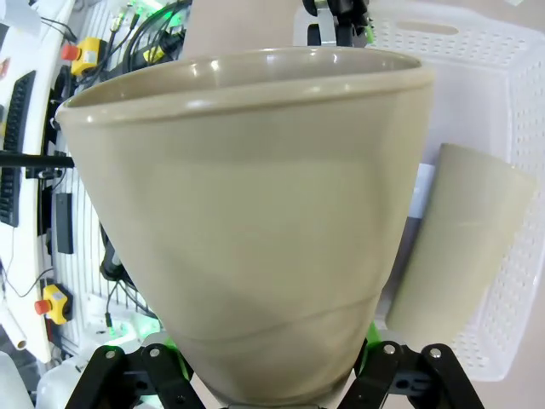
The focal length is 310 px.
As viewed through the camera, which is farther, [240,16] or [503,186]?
[240,16]

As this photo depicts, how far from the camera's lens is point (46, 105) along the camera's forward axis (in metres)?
0.605

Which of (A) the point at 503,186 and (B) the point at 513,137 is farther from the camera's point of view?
(B) the point at 513,137

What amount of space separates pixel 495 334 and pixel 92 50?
33.09 inches

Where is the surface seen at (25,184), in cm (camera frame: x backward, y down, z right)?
(-62.4, -8.3, -65.4)

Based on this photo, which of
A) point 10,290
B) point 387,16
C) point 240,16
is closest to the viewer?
point 387,16

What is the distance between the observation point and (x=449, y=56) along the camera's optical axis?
24.0 cm

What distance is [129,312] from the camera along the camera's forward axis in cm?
57.4

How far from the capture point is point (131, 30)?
1.661 feet

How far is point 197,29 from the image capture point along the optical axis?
33.9 cm

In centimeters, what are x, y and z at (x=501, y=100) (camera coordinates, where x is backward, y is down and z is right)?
(-23.3, -11.5, 22.5)

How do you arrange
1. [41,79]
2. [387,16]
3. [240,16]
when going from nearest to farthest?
[387,16]
[240,16]
[41,79]

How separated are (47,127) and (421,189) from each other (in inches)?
33.15

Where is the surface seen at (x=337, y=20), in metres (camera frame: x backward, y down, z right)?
(-0.150, -0.111, 0.036)

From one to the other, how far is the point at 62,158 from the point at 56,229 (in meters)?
0.260

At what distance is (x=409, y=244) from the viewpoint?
0.272 metres

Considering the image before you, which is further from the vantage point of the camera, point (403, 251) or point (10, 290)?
point (10, 290)

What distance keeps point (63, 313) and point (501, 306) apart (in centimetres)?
87.1

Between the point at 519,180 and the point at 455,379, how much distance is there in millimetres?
156

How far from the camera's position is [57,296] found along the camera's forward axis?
24.76 inches

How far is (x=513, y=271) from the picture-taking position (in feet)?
0.745

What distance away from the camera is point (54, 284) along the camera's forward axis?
0.681 m

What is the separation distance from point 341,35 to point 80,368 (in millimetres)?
593
